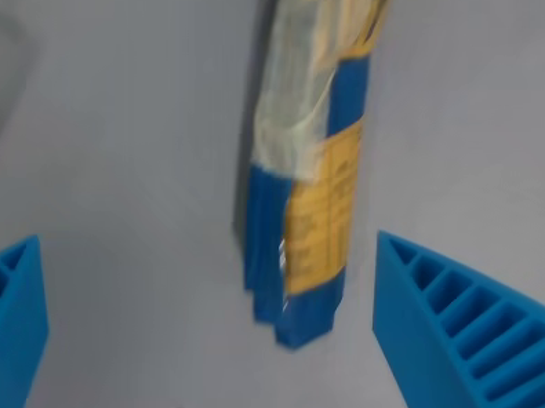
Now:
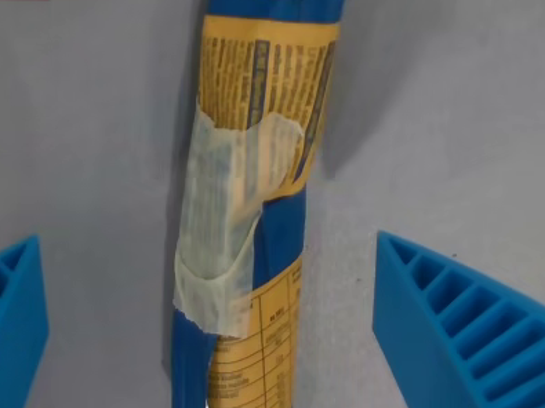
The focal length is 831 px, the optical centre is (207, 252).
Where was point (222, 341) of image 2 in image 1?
[297, 186]
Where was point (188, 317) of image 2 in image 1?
[265, 169]
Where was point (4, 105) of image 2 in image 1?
out of view
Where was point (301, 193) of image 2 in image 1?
[368, 55]
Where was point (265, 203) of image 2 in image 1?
[339, 61]
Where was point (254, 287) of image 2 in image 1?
[327, 136]
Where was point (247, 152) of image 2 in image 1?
[332, 7]
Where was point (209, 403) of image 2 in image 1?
[282, 243]
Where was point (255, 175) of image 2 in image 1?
[336, 30]
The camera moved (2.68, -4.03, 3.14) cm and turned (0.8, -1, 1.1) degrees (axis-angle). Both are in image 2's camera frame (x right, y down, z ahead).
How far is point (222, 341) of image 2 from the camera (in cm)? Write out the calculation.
Match in image 1: (297, 186)
Lens distortion: small
Without the rotation = (297, 186) rotated by (-0.8, 1, -1.1) degrees = (310, 196)
Parallax in y = 196 - 341 = -145 px
Pixels from centre = 196 - 252 = -56 px
Depth = (focal length * move down - pixels from centre * move ahead) / parallax = (831 * (-4.03) - (-56) * 3.14) / (-145) = (-3348.93 - (-175.84)) / (-145) = -3173.09 / (-145) = 21.9 cm
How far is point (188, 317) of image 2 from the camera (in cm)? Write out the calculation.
Match in image 1: (265, 169)
Lens distortion: small
Without the rotation = (265, 169) rotated by (-0.8, 1, -1.1) degrees = (278, 179)
Parallax in y = 179 - 317 = -138 px
Pixels from centre = 179 - 252 = -73 px
Depth = (focal length * move down - pixels from centre * move ahead) / parallax = (831 * (-4.03) - (-73) * 3.14) / (-138) = (-3348.93 - (-229.22)) / (-138) = -3119.71 / (-138) = 22.6 cm
